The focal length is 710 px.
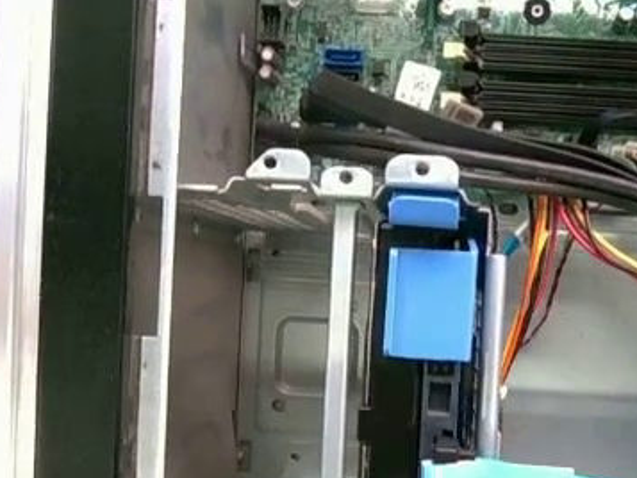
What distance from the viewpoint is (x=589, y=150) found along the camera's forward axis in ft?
0.80

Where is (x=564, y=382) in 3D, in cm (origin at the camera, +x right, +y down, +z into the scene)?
(11.3, 6.6, 31.0)

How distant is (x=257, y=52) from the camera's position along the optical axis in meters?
0.32

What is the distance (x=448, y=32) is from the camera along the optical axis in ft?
1.02

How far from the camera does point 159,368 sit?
0.545 feet

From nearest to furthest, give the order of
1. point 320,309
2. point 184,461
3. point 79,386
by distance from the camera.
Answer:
point 79,386
point 184,461
point 320,309

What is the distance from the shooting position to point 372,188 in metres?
0.17

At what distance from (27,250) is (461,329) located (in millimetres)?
254

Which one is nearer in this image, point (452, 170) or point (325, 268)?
point (452, 170)

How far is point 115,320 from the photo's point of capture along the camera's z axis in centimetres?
16.0

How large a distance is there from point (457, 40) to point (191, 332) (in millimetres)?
167

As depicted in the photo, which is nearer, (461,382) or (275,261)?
(461,382)

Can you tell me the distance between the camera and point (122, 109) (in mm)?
163

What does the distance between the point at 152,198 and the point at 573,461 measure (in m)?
0.23

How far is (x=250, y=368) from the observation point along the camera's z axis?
0.33m

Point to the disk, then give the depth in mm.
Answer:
(423,402), 169 mm

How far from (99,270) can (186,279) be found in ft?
0.30

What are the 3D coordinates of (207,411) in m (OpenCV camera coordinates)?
(-0.042, 0.067, 0.276)
